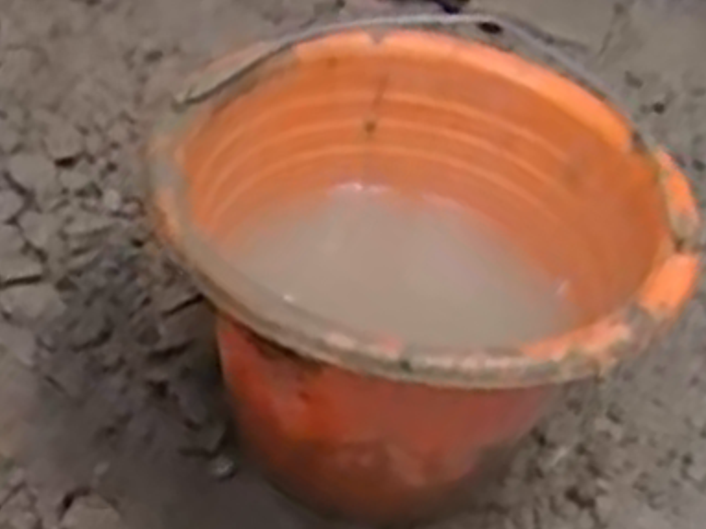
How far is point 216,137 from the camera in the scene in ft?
2.20

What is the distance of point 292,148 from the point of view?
2.322 ft

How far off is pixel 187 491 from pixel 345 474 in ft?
0.29

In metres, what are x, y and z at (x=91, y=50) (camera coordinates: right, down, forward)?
(-0.158, -0.128, 0.808)

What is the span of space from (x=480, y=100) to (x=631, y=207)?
10.5 centimetres

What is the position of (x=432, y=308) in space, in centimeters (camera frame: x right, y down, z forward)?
(4.1, 2.3, 68.1)

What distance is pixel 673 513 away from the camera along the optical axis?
27.39 inches

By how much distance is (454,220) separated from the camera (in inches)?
27.98

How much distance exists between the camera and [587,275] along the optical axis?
66.5 cm

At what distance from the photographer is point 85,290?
28.88 inches

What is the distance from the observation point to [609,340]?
535 mm

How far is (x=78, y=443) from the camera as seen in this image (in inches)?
26.50

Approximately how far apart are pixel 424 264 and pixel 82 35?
10.68 inches

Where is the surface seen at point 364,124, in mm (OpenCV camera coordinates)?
(6, -73, 708)

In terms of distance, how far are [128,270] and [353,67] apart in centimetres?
17.4

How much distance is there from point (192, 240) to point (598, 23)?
1.477 feet

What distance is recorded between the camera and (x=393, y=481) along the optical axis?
0.63 m
